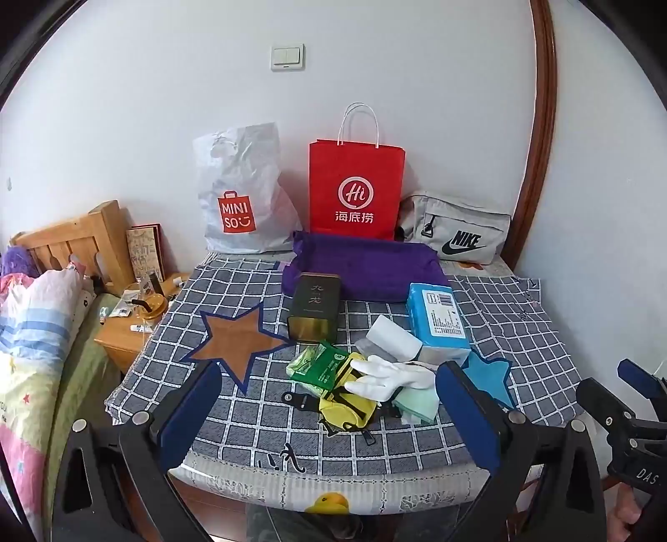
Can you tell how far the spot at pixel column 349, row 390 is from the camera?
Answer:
The depth is 0.324 meters.
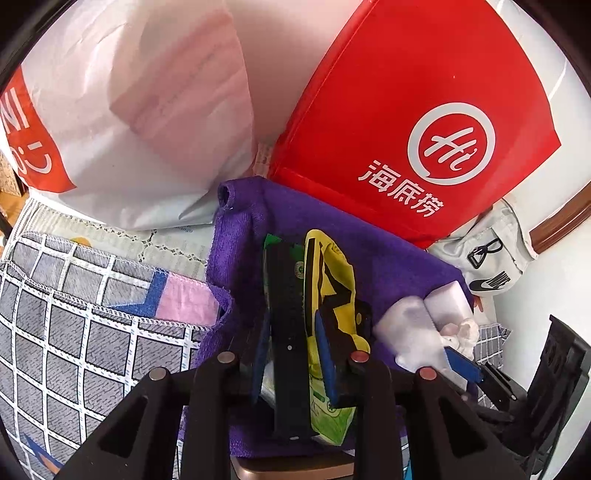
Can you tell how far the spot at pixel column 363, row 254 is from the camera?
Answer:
The depth is 0.238 meters.
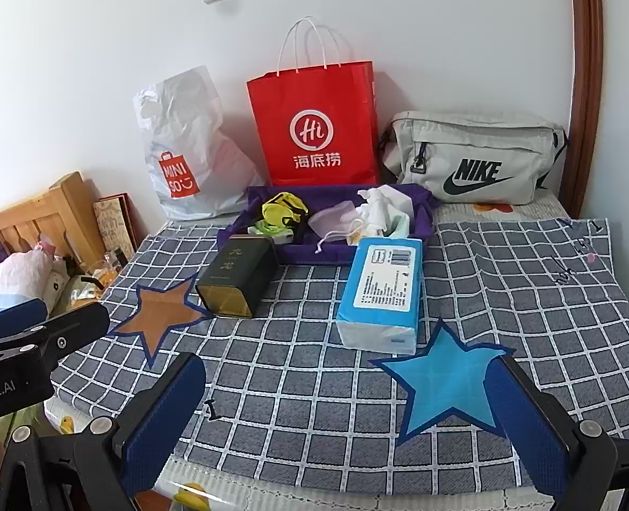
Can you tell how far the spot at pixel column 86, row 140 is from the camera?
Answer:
The depth is 0.840 meters.
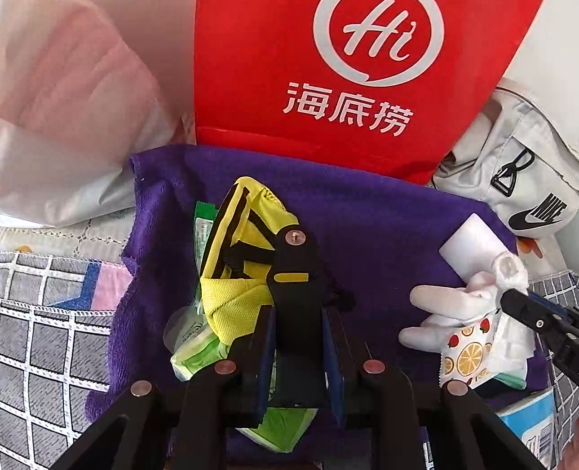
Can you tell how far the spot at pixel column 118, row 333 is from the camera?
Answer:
The depth is 0.118 meters.
